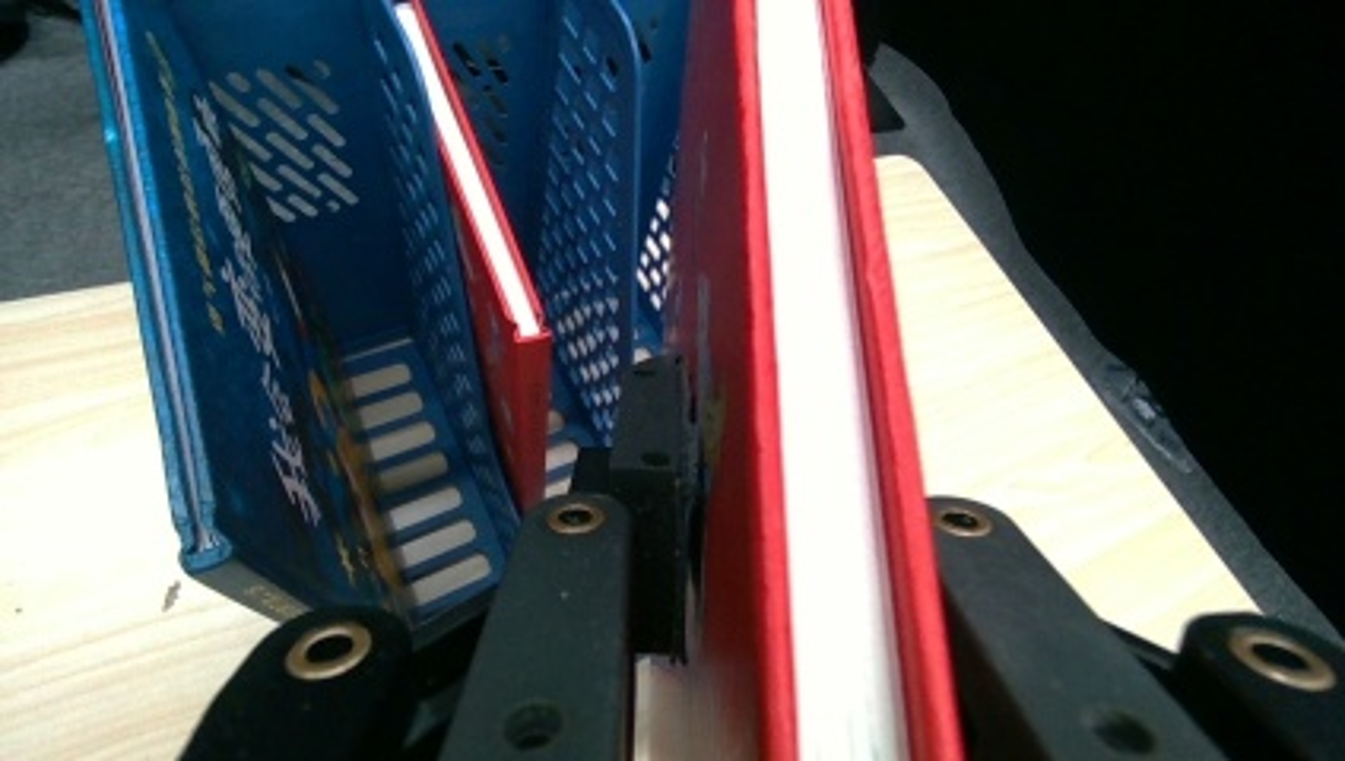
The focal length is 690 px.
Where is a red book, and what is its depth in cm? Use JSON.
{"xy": [512, 331], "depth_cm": 21.4}
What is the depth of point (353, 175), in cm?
34.4
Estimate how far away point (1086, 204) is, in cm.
129.5
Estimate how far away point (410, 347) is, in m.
0.475
